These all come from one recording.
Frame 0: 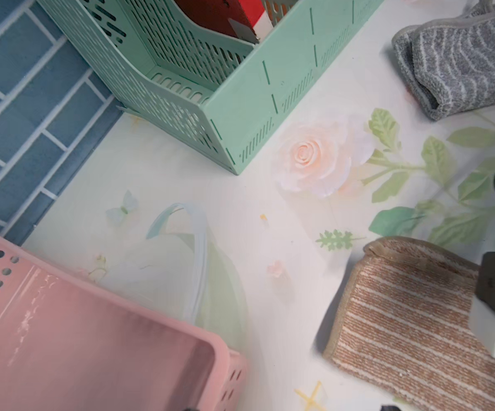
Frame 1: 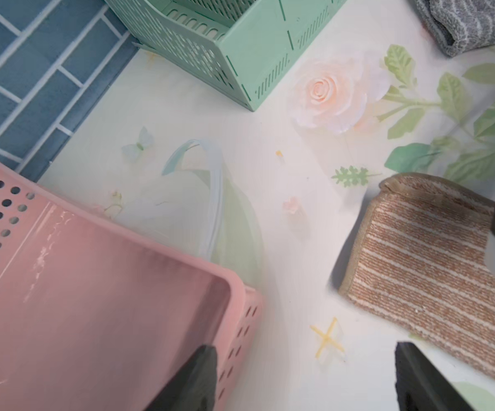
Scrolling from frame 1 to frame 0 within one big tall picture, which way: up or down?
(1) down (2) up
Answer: 2
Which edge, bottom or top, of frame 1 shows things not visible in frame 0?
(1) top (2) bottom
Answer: 2
